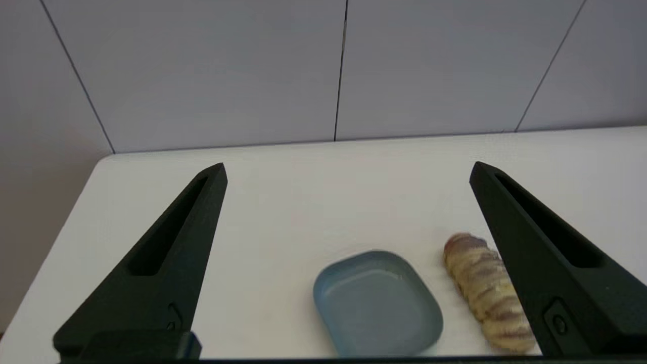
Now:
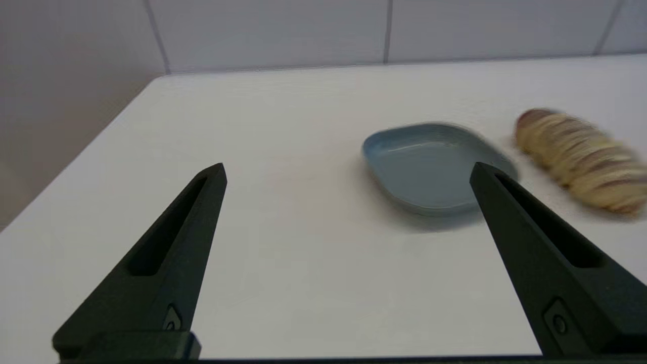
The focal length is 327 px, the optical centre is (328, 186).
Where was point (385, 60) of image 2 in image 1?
[334, 137]
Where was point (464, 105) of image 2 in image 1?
[404, 206]
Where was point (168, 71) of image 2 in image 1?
[113, 150]
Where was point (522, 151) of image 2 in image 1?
[448, 274]
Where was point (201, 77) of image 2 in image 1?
[148, 159]
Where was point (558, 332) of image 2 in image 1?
on the gripper
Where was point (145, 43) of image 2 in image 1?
[82, 127]
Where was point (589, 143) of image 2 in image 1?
[500, 290]
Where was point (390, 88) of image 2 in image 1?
[339, 180]
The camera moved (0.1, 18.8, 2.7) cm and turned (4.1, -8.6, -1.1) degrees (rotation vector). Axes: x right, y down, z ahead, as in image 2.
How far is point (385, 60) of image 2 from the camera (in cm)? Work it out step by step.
In image 1: (334, 137)
Lens distortion: small
Without the rotation = (334, 137) rotated by (-4.1, 8.6, 1.1) degrees = (384, 161)
Parallax in y = 161 - 60 = 101 px
Pixels from centre = 161 - 186 = -25 px
Depth = (focal length * move down - pixels from centre * move ahead) / parallax = (327 * 18.8 - (-25) * 2.7) / 101 = (6147.6 - (-67.5)) / 101 = 6215.1 / 101 = 61.5 cm
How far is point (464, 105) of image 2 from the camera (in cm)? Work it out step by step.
In image 1: (404, 206)
Lens distortion: small
Without the rotation = (404, 206) rotated by (-4.1, 8.6, 1.1) degrees = (458, 233)
Parallax in y = 233 - 105 = 128 px
Pixels from centre = 233 - 186 = 47 px
Depth = (focal length * move down - pixels from centre * move ahead) / parallax = (327 * 18.8 - 47 * 2.7) / 128 = (6147.6 - 126.9) / 128 = 6020.7 / 128 = 47.0 cm
